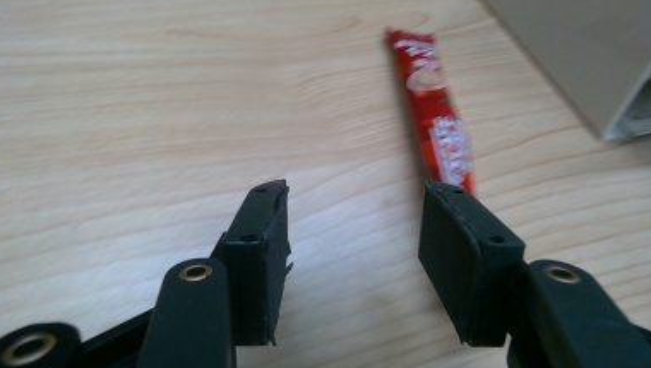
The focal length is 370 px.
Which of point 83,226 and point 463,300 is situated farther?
point 83,226

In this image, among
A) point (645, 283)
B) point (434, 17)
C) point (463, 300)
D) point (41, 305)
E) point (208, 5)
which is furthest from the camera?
point (434, 17)

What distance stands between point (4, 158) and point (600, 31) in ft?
0.807

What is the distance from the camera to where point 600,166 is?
16.5 cm

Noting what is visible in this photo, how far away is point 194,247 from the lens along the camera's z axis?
4.81 inches

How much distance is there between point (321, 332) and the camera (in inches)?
4.44

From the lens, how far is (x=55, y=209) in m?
0.123

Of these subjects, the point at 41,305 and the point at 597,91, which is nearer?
the point at 41,305

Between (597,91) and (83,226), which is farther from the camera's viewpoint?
(597,91)

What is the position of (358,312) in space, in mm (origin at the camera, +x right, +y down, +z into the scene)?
(11, 41, 118)

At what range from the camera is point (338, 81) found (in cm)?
17.4

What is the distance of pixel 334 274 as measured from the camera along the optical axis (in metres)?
0.123

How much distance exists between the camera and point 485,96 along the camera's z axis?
18.2cm

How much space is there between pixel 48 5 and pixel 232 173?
13.5 centimetres

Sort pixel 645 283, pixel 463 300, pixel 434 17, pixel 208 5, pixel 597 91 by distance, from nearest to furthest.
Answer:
pixel 463 300 → pixel 645 283 → pixel 597 91 → pixel 208 5 → pixel 434 17

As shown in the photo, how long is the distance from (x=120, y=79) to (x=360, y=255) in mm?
126

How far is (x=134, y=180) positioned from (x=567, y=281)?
0.132 meters

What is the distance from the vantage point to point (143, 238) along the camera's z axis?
121 millimetres

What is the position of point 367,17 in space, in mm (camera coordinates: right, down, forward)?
(23, -91, 205)

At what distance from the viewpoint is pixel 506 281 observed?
7.2cm

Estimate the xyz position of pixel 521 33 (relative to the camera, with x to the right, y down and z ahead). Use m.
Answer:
(0.108, -0.083, 0.206)

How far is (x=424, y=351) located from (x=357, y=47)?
0.144 metres
